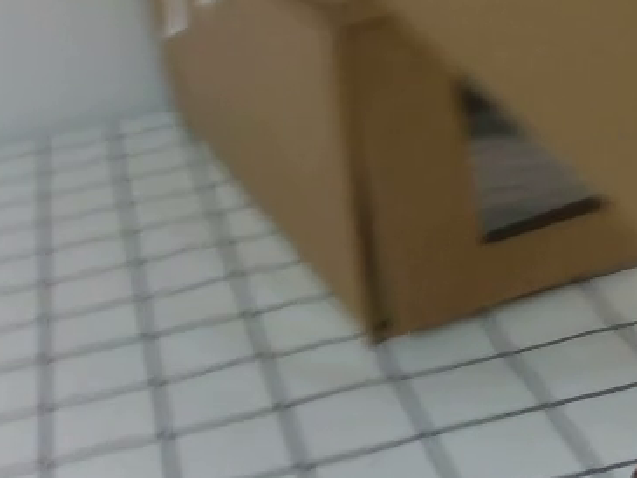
Which of the two, pixel [381, 417] or pixel [309, 231], is further from the camera? Pixel [309, 231] is the farther one.
Which of the two, pixel [253, 147] or pixel [590, 410], is further from the camera? Pixel [253, 147] is the farther one.
Which of the two, pixel [604, 349] or pixel [243, 278], is further from the camera? Pixel [243, 278] is the farther one.
What distance is pixel [494, 377] from the camera at? No need to be exact. That's 42 centimeters.
